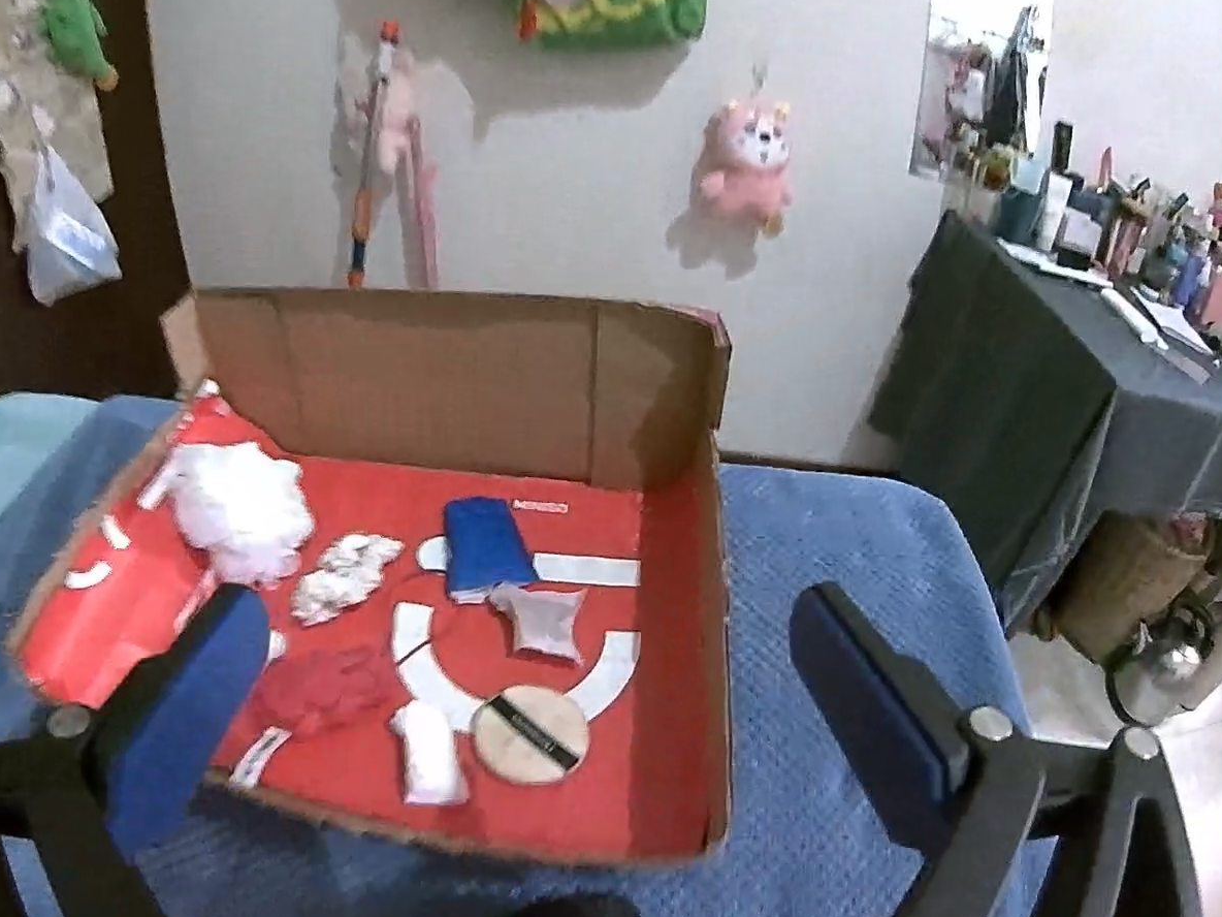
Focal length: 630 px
To fit around the blue sponge, the fingers should spread 47 mm.
In this image, the depth of the cream scrunchie is roughly 333 mm.
Comparing the round powder puff with the blue sponge, the object at greater depth is the blue sponge.
The direct distance between the blue sponge @ x=486, y=542 and the cream scrunchie @ x=346, y=573 works out to 90 mm.
